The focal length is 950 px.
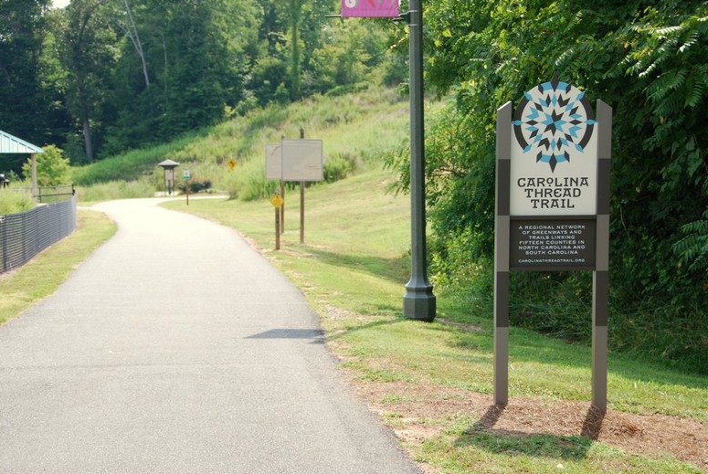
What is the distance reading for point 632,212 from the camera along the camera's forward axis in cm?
1396

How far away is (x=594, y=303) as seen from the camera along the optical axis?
7.68 metres

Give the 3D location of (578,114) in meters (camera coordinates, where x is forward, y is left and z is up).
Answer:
(7.47, -1.76, 0.96)

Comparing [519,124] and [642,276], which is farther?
[642,276]

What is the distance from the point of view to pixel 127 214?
4038 centimetres

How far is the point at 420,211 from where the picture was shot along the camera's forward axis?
12896 mm

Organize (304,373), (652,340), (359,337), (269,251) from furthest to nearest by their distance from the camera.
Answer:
(269,251)
(652,340)
(359,337)
(304,373)

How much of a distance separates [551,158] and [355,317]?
5.95 metres

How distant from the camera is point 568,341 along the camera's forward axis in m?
14.6

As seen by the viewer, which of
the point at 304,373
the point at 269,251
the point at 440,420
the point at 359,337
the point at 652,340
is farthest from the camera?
the point at 269,251

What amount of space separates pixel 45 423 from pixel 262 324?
5151 mm

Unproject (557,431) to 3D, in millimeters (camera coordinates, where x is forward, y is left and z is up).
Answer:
(6871, -1473, -1407)

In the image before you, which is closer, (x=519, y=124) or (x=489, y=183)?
(x=519, y=124)

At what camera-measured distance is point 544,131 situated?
7.46 m

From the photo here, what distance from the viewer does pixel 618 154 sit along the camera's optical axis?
13.3 meters

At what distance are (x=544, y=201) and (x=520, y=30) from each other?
707cm

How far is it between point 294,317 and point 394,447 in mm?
6438

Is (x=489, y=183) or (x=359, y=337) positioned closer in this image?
(x=359, y=337)

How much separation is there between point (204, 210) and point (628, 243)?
33.1m

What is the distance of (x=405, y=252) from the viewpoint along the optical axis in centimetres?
2906

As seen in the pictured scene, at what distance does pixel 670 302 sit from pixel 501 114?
7.39 metres

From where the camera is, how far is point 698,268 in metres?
11.7

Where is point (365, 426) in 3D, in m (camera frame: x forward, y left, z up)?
(6.90, -0.09, -1.38)
